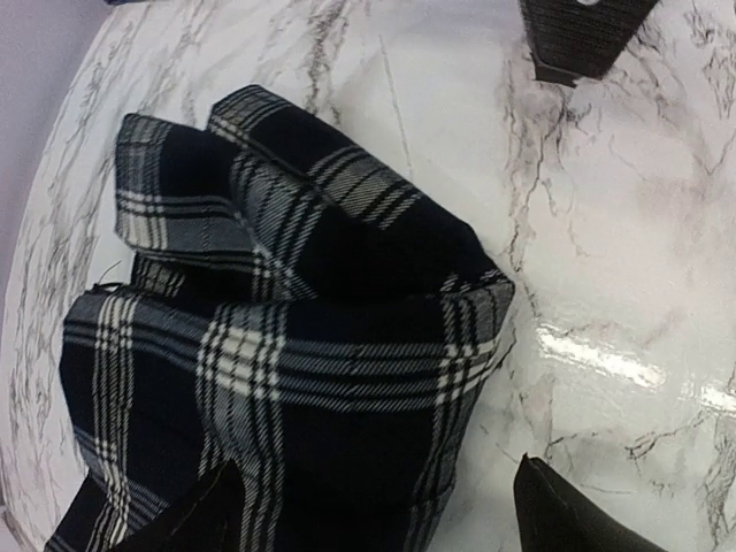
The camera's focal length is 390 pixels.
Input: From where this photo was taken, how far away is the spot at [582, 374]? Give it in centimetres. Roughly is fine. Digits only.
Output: 13
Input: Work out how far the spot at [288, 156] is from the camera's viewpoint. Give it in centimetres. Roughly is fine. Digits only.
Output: 15
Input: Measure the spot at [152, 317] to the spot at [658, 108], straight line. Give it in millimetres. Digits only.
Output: 229
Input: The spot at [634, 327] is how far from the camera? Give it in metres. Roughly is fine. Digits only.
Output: 0.12
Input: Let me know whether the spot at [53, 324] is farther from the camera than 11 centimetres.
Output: Yes.
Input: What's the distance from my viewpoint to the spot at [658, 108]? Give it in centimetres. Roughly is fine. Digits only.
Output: 13
